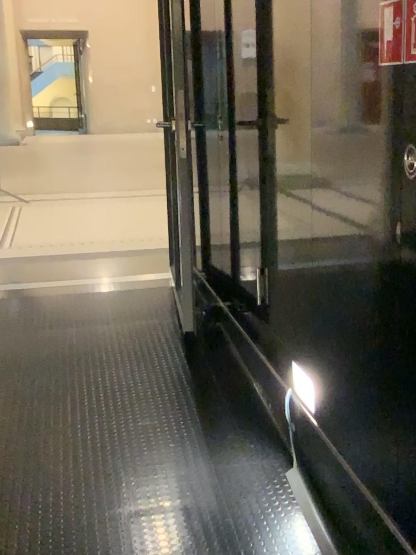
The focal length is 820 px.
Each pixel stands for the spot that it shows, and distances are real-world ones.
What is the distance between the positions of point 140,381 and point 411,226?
2172 mm

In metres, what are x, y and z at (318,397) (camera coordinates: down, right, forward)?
(0.42, 0.39, 2.88)

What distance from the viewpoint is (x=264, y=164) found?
4.05 metres

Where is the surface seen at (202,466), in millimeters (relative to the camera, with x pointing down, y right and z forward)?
(690, -20, 3035)

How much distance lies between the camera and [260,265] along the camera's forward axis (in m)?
4.20

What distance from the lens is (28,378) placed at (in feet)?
12.8

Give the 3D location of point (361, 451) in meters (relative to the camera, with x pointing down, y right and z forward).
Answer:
(0.52, 0.46, 2.45)

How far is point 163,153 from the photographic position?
464 cm

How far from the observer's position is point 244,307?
423cm

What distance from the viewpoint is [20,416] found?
3462mm

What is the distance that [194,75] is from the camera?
177 inches

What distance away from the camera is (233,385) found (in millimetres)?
3785

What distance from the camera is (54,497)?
285 centimetres
